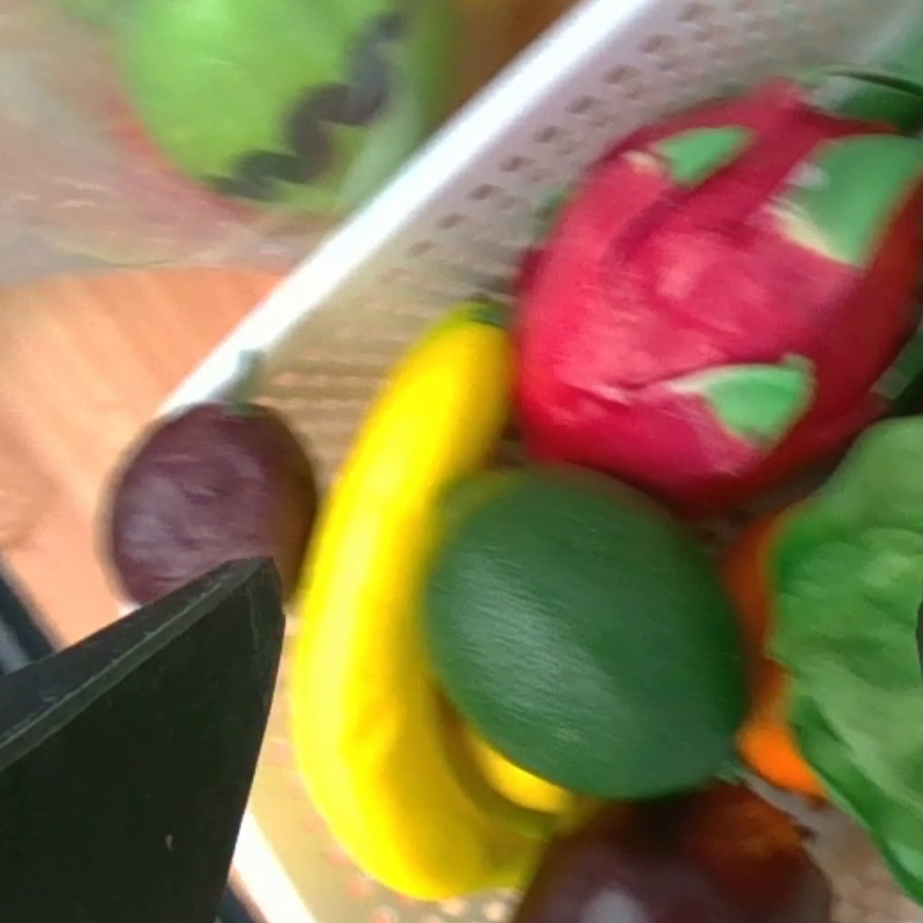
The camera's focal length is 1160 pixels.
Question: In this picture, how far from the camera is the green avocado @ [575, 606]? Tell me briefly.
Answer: 0.241 m from the camera.

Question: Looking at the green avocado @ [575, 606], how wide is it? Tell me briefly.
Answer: Something like 0.071 m.

